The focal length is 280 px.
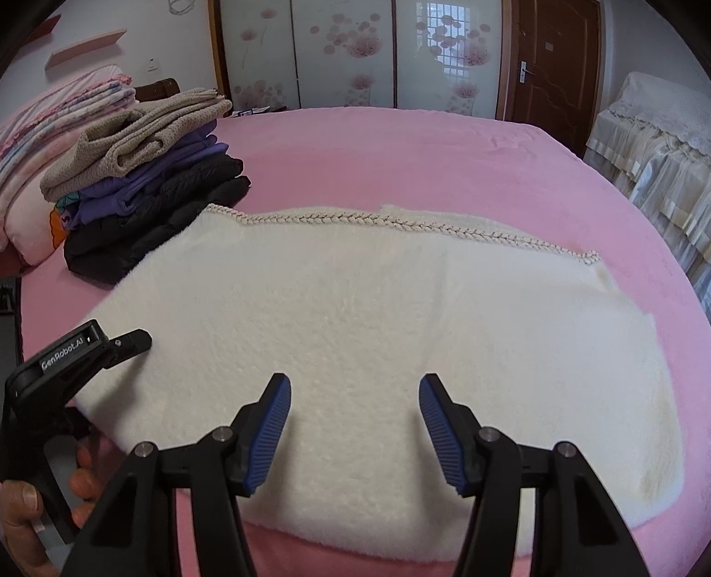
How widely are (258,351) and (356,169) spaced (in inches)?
15.62

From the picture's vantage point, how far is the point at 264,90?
1726 millimetres

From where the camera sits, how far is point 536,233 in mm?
310

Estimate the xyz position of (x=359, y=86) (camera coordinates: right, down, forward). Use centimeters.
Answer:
(2.6, -141.9, 160.2)

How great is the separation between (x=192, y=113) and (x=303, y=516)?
0.499 meters

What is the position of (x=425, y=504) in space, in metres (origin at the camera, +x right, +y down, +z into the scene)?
(0.037, 0.112, 0.111)

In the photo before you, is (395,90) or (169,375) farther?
(395,90)

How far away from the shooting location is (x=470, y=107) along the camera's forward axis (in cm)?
152.0

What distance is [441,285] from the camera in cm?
22.9

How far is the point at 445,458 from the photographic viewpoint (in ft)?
0.252

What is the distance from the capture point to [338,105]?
1.731m

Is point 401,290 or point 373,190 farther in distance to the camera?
point 373,190

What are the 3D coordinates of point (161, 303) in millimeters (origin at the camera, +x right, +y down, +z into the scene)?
(-190, 12, 229)

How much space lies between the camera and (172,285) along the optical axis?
0.247 m

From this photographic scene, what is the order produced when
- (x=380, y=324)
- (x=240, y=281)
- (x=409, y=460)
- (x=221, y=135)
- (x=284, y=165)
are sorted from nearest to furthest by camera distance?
(x=409, y=460), (x=380, y=324), (x=240, y=281), (x=284, y=165), (x=221, y=135)

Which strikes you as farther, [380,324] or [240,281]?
[240,281]

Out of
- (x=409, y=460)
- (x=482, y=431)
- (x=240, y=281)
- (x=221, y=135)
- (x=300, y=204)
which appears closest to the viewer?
(x=482, y=431)

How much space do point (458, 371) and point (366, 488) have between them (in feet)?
0.314

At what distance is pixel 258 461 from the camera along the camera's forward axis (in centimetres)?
6.9

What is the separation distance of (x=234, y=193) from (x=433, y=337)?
0.371 meters

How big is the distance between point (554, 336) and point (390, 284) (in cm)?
14.8

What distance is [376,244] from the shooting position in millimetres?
272

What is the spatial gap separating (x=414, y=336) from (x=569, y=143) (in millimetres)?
2976
